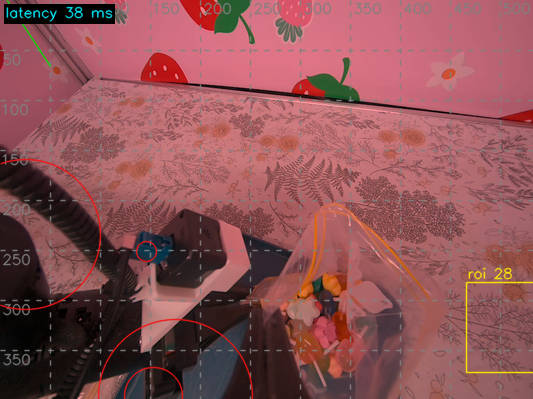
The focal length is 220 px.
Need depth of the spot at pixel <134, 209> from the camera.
15.3 inches
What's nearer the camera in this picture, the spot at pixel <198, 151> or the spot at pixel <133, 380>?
the spot at pixel <133, 380>
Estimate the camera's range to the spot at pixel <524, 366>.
9.0 inches
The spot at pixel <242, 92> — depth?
20.8 inches
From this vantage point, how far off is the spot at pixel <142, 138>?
19.2 inches
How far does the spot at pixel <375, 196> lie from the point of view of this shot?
13.6 inches
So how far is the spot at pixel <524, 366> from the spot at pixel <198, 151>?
20.1 inches
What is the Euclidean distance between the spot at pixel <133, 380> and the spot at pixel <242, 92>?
20.3 inches
